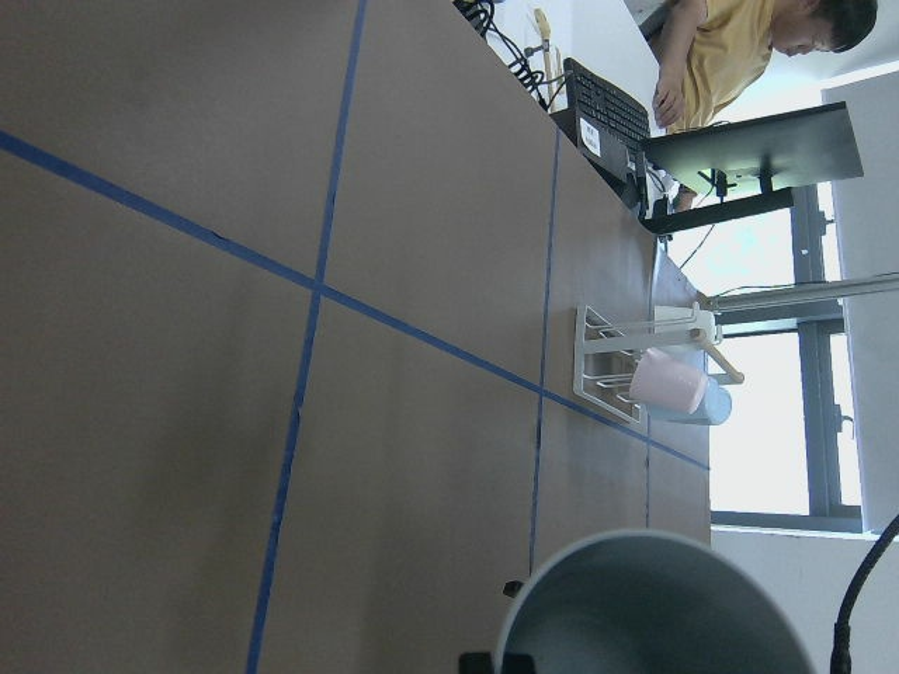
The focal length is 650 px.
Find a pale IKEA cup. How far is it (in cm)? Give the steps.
Location: (666, 382)
Edge pixels: (634, 370), (704, 393)
Size in pixels = √((704 - 634)² + (393 - 370)²) = 74 px
Real size ≈ 9.3 cm
Distance from the camera = focal length · real size / size in pixels = 650 · 9.3 / 74 = 81.7 cm
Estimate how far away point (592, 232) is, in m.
1.02
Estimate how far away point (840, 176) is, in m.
1.31
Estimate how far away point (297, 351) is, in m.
0.51
